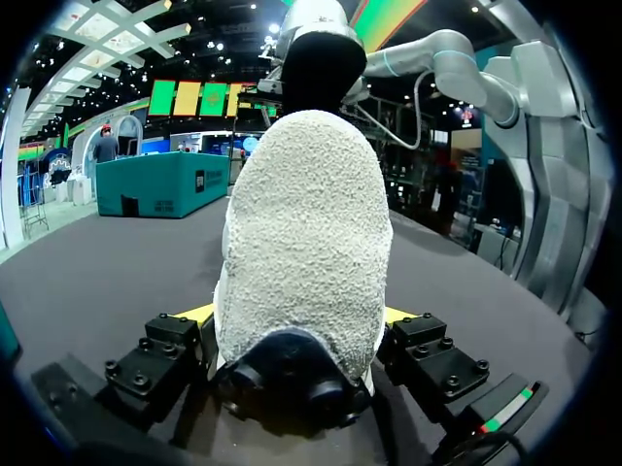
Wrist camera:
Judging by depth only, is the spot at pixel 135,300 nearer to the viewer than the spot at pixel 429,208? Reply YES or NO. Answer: YES
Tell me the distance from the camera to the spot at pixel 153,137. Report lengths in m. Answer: 3.880
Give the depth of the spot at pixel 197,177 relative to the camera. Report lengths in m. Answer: 0.435
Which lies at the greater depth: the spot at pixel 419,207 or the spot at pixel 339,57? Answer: spot at pixel 419,207
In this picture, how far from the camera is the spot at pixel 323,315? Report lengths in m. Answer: 0.061
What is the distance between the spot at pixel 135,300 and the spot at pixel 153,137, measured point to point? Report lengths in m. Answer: 5.935
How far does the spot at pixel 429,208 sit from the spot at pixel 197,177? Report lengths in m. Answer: 3.200
